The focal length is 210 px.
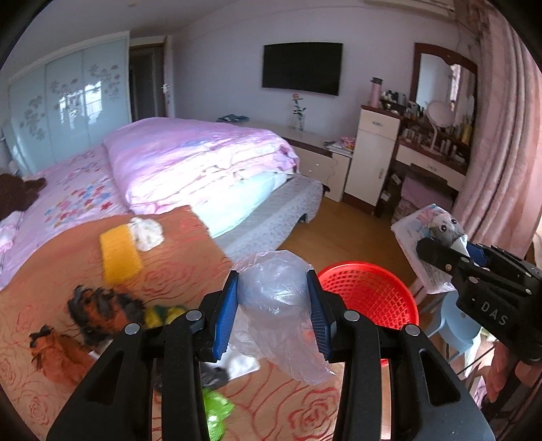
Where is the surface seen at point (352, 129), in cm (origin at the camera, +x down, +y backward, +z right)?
(-85.9, -161.5, 72.6)

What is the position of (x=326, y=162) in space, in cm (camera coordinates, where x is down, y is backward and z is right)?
(-49.2, -153.0, 42.9)

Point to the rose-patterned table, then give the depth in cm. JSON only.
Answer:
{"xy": [176, 271], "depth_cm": 27.0}

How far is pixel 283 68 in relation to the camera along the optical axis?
1662mm

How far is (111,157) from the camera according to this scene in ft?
2.659

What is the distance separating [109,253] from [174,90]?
432.1 cm

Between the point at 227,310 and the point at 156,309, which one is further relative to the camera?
the point at 156,309

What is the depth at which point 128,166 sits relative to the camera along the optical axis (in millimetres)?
640

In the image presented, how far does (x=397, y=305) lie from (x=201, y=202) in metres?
0.689

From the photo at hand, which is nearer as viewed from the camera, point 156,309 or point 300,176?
point 156,309

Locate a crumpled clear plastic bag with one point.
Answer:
[278, 315]

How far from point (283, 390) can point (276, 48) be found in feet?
7.934

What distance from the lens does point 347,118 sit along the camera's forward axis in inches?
62.80

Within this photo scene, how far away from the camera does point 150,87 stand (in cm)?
255.9

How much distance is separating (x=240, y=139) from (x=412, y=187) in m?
1.214

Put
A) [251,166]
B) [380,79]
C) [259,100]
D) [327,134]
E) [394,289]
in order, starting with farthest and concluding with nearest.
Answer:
[259,100] > [327,134] > [380,79] > [251,166] > [394,289]

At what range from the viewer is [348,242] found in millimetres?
1239

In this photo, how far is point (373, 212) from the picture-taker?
147.2 centimetres

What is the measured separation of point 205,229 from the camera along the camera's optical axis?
0.372 m
